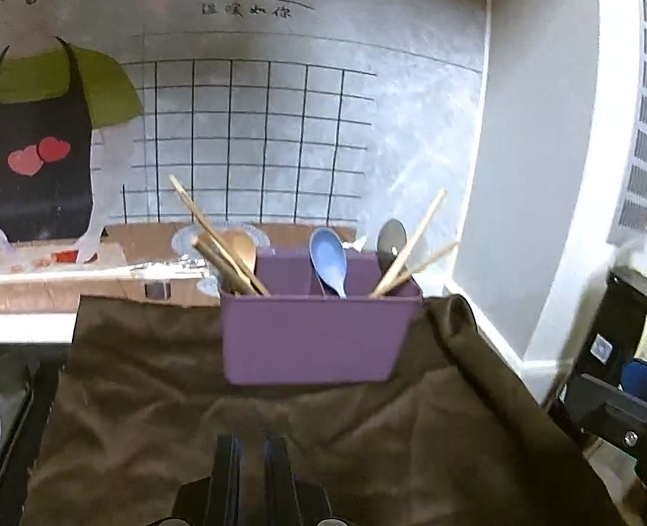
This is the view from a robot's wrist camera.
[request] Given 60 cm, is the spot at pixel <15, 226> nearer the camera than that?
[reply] yes
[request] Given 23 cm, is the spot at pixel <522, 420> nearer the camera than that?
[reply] no
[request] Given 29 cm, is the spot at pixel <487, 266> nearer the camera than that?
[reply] no
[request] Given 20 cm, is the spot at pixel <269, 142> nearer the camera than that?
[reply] no
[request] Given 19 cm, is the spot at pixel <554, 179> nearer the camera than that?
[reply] no
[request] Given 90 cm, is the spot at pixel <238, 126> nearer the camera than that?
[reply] yes
